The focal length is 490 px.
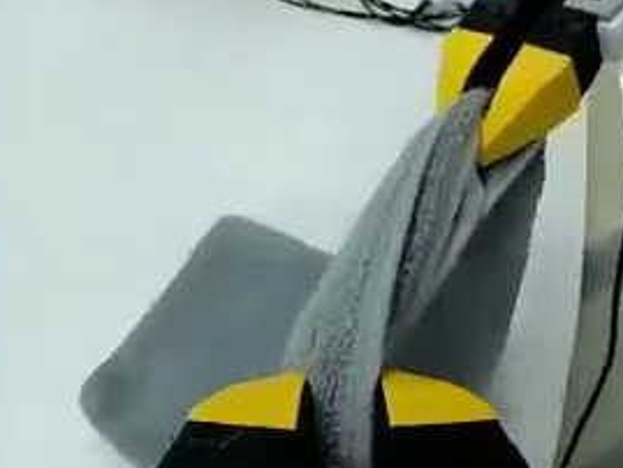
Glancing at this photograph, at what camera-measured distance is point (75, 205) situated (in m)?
0.34

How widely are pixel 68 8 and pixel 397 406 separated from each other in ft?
2.10

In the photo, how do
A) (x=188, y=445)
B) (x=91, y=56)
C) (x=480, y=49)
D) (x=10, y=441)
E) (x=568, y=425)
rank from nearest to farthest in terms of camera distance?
(x=188, y=445) < (x=480, y=49) < (x=10, y=441) < (x=568, y=425) < (x=91, y=56)

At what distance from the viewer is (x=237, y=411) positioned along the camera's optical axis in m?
0.09

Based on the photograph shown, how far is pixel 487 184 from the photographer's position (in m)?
0.16

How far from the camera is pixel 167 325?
0.30m

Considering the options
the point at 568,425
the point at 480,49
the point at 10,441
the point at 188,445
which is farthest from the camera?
the point at 568,425

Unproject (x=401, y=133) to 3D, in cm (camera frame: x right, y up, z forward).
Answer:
(8.5, 9.5, 45.3)

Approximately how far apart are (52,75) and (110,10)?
0.507 ft

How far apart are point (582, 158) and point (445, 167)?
414 millimetres

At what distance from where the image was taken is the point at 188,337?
295mm

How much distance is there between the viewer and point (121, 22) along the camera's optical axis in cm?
52.5

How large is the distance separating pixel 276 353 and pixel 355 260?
179 millimetres

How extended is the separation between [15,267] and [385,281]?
0.29m

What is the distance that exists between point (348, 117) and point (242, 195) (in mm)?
147

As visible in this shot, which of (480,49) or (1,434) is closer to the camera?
(480,49)

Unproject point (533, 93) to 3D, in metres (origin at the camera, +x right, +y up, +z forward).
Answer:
(0.075, 0.046, 0.149)

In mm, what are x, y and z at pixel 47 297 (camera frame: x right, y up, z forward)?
(-175, -48, 292)

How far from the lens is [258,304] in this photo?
317 mm

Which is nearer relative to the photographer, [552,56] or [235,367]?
[552,56]

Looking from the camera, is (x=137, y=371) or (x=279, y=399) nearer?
(x=279, y=399)

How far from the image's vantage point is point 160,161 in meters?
0.39

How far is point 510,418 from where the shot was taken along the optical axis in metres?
0.28
